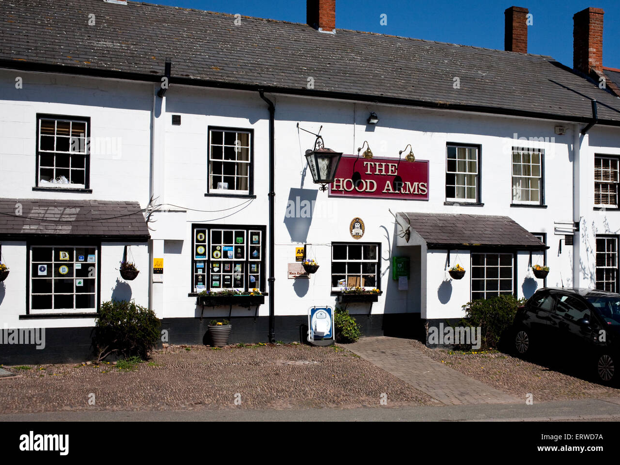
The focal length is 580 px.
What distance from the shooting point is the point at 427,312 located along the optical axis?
14.4 m

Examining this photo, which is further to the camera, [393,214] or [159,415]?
[393,214]

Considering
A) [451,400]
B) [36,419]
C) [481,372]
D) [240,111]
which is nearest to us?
[36,419]

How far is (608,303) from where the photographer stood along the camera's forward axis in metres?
11.9

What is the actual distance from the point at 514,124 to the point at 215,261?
9361mm

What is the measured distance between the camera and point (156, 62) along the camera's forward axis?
1406 centimetres

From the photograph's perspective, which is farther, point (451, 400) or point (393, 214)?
point (393, 214)

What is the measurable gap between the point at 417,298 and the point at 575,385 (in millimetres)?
5072

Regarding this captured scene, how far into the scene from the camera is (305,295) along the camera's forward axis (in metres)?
14.7

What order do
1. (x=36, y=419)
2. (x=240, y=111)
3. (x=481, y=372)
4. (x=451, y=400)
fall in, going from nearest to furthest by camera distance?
(x=36, y=419), (x=451, y=400), (x=481, y=372), (x=240, y=111)

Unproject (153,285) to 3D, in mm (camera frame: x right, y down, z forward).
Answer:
(-3577, 1206, 13351)

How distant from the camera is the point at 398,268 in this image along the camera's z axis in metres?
15.3

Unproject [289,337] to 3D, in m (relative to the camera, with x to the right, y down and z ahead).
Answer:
(-0.52, 2.60, 14.51)

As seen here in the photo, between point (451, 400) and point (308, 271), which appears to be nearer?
point (451, 400)

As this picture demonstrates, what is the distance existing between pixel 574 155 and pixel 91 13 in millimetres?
14151

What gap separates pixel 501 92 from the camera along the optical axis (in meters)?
17.1

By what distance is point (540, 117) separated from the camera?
16518mm

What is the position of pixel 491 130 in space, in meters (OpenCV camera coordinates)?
(5.14, -2.89, 16.50)

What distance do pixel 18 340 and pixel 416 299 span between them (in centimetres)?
957

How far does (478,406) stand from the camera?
977 centimetres

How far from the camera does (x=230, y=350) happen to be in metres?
13.5

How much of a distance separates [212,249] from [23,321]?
14.4 ft

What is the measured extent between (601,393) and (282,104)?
9.53 m
